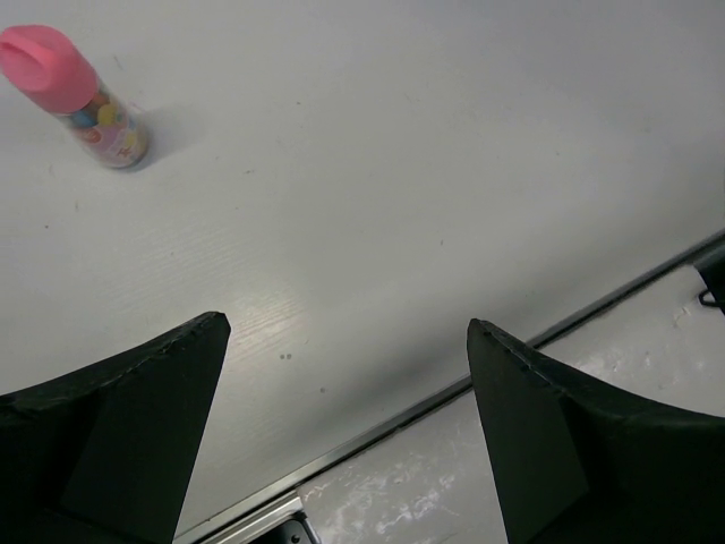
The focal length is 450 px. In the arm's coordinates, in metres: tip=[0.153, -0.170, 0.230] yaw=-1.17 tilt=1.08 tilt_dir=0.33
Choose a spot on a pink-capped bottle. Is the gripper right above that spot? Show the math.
Pink-capped bottle: pixel (41, 61)
Where the gripper would land: (319, 347)
Gap right in the image ≈ -0.166 m
Gap up in the image ≈ 0.152 m
Image right, in the arm's axes = (cos(yaw), sin(yaw)) = (cos(-1.17), sin(-1.17)) = (0.390, -0.921)
Image up, in the arm's axes = (-sin(yaw), cos(yaw)) = (0.921, 0.390)
Move = gap right × image right + gap up × image up = -0.166 × (0.390, -0.921) + 0.152 × (0.921, 0.390) = (0.075, 0.212) m
New position = tip + move = (0.153, -0.170) + (0.075, 0.212) = (0.228, 0.042) m
Distance to move = √(0.075² + 0.212²) = 0.225 m
Lined up (within 0.02 m)? 0.225 ≥ 0.02, so no
